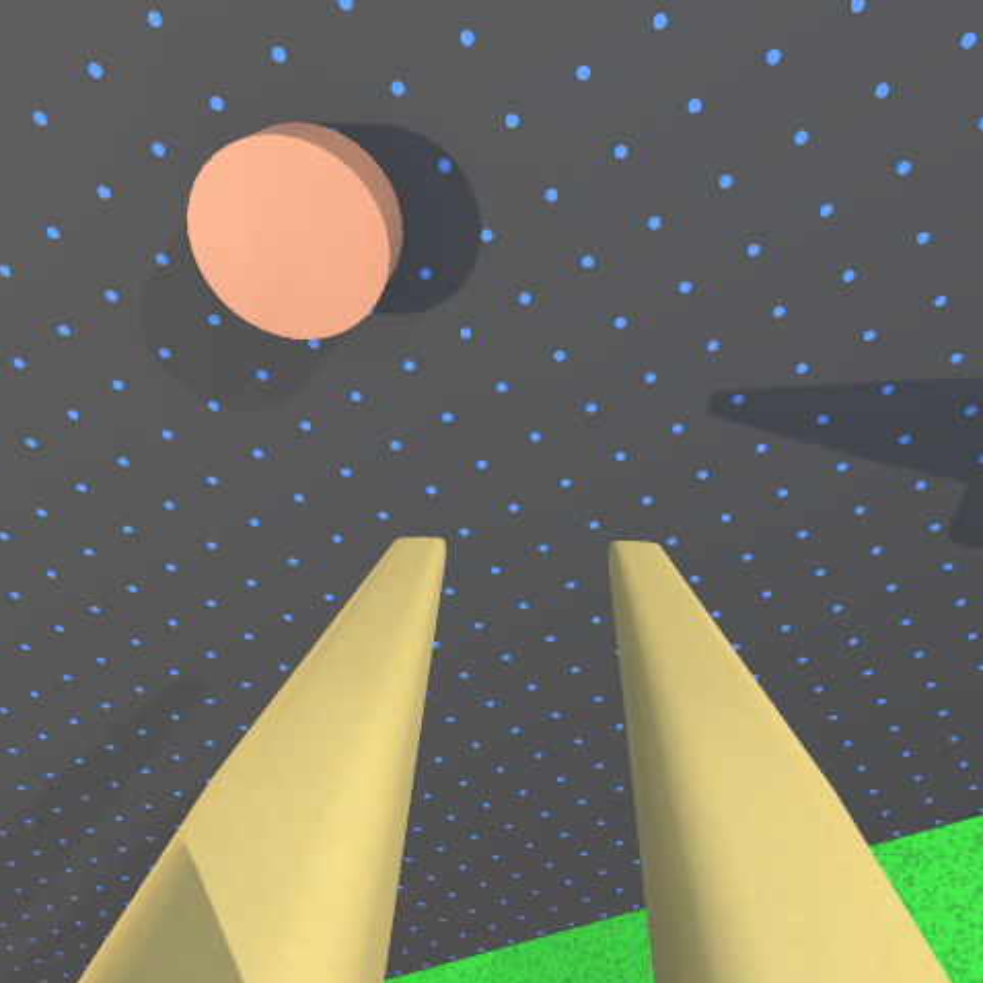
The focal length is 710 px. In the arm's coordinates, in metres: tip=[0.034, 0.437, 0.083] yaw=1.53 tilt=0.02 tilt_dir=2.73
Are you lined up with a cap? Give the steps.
Cap: at (295, 229)
Spot straight below the gripper: (528, 385)
Offset right in the image ≈ -0.044 m
Offset up in the image ≈ 0.038 m
Image right, in the arm's axes = (cos(yaw), sin(yaw)) = (cos(1.53), sin(1.53)) = (0.041, 0.999)
Image up, in the arm's axes = (-sin(yaw), cos(yaw)) = (-0.999, 0.041)
Move = offset right × image right + offset up × image up = -0.044 × (0.041, 0.999) + 0.038 × (-0.999, 0.041) = (-0.040, -0.042) m
New position = tip + move = (0.034, 0.437) + (-0.040, -0.042) = (-0.006, 0.395) m
Length of the move = √((-0.040)² + (-0.042)²) = 0.058 m
Lined up (within 0.02 m)? 0.058 ≥ 0.02, so no
